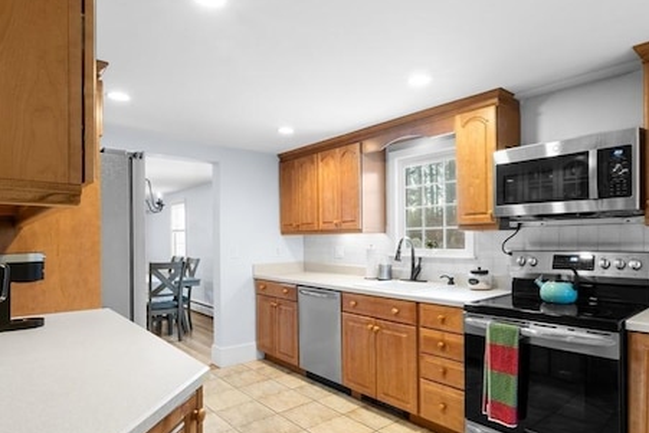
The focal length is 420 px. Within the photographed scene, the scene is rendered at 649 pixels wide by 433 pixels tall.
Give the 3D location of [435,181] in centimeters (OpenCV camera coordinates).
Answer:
(94, -28, 347)

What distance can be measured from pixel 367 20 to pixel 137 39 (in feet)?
3.64

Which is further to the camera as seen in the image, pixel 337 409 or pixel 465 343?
pixel 337 409

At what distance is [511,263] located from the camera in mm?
2735

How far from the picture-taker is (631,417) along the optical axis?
1.69 meters

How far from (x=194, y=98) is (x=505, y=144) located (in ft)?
6.85

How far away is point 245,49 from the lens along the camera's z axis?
222 centimetres

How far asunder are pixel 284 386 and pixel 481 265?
1956 millimetres

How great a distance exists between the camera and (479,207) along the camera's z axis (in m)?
2.69

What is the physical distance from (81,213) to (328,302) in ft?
6.03

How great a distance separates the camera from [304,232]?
4312 millimetres

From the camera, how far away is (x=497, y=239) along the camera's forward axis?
9.44ft

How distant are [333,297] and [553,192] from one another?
5.94 feet

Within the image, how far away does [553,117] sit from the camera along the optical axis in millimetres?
2638

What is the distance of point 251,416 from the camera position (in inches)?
116

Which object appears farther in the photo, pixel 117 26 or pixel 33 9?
pixel 117 26

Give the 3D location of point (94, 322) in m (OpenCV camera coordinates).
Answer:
(-1.04, 0.50, 1.96)

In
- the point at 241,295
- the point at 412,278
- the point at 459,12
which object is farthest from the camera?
the point at 241,295

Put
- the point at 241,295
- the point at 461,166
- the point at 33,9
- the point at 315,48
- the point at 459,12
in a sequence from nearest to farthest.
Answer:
the point at 33,9 < the point at 459,12 < the point at 315,48 < the point at 461,166 < the point at 241,295

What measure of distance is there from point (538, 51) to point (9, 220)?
9.21ft

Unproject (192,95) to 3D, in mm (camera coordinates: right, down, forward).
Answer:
(-853, -780, 2899)

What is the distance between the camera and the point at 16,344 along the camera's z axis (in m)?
1.56

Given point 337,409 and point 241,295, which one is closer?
point 337,409
